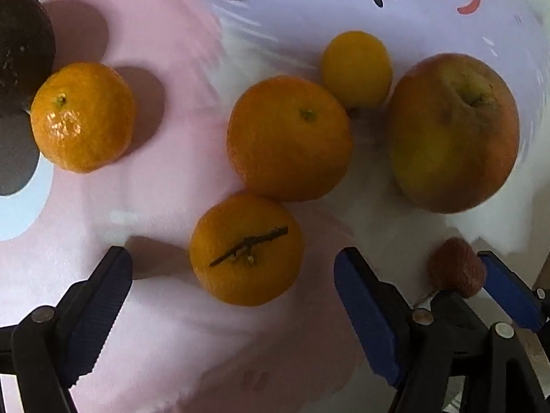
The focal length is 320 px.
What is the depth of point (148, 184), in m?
0.12
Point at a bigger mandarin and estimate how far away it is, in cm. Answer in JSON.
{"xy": [290, 137], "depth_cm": 9.5}
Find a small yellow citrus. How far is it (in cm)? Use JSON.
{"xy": [357, 68], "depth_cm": 11.2}
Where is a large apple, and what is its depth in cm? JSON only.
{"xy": [453, 132], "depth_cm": 8.8}
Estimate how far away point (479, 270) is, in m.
0.11
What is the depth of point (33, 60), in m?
0.09
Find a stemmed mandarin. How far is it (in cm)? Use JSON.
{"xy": [246, 250], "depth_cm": 9.3}
